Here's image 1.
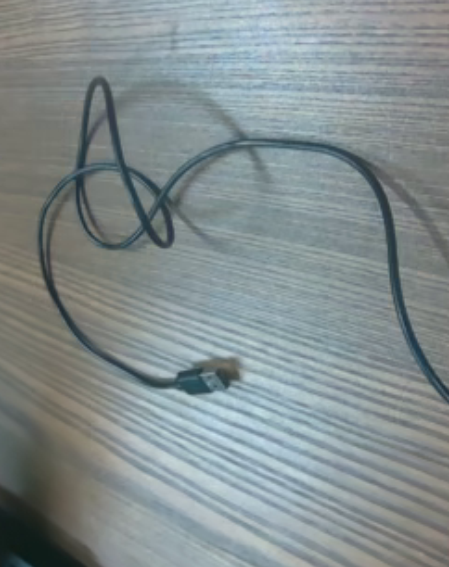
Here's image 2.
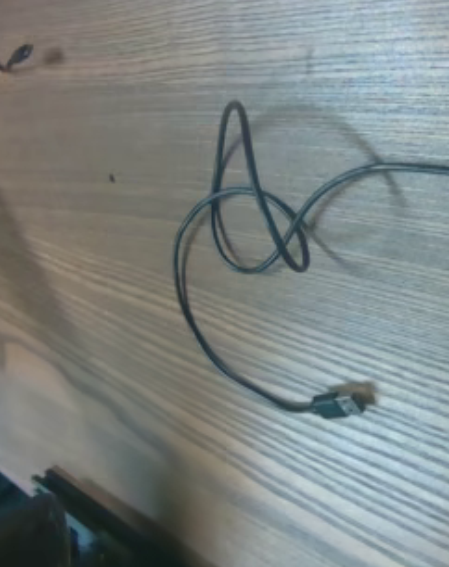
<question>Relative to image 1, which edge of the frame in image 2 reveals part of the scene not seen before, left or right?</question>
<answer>left</answer>
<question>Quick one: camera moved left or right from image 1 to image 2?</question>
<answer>left</answer>
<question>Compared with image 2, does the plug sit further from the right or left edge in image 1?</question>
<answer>right</answer>
